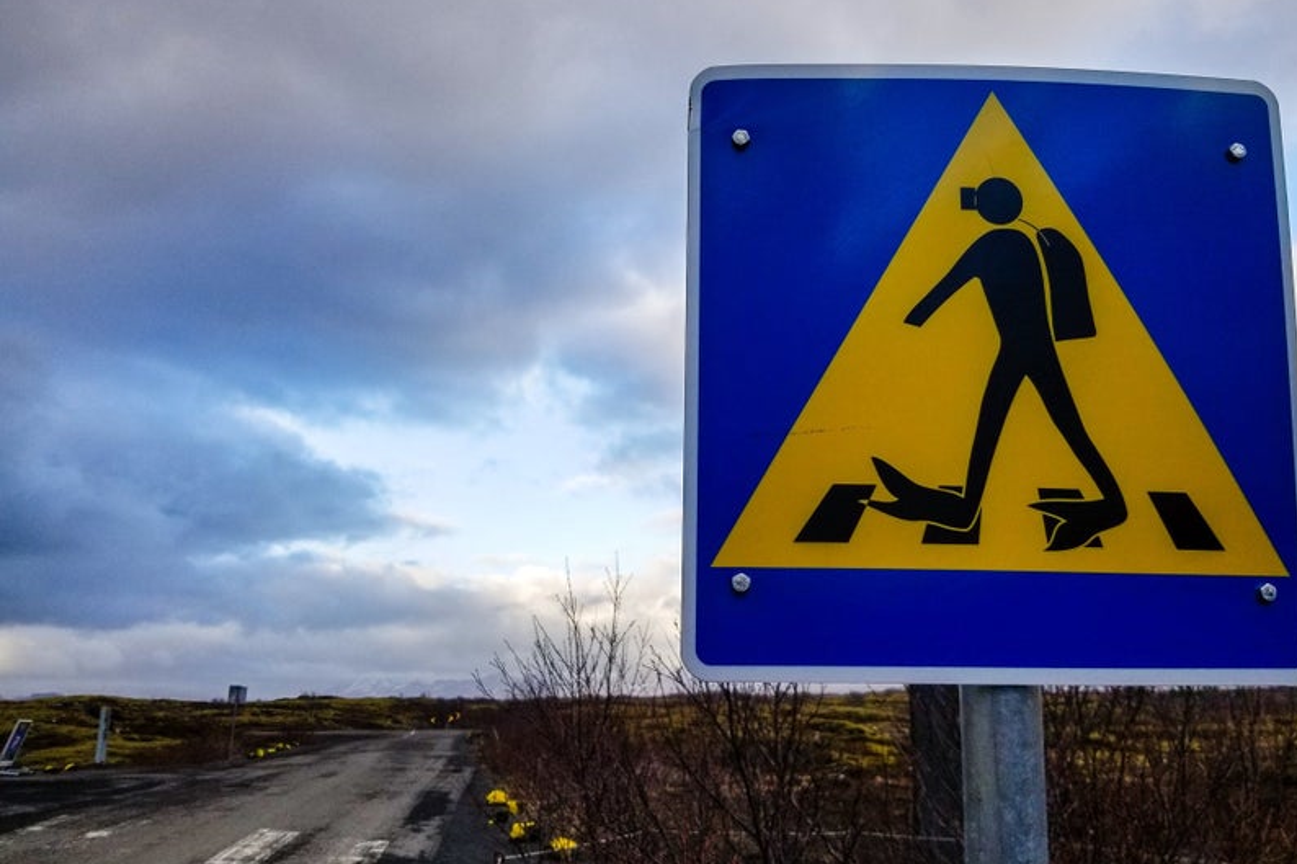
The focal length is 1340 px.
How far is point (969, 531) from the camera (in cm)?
136.2
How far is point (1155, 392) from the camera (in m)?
1.42
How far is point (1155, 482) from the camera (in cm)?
139.3
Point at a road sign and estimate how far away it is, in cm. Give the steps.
Position in the image: (992, 381)
Edges: (698, 77), (1281, 680)
Size in pixels = sqrt((1281 - 698)^2 + (680 - 77)^2) = 839 px
Real size: about 88.5 cm
Depth = focal length * real size / size in pixels = 1340 * 88.5 / 839 = 141.3 cm
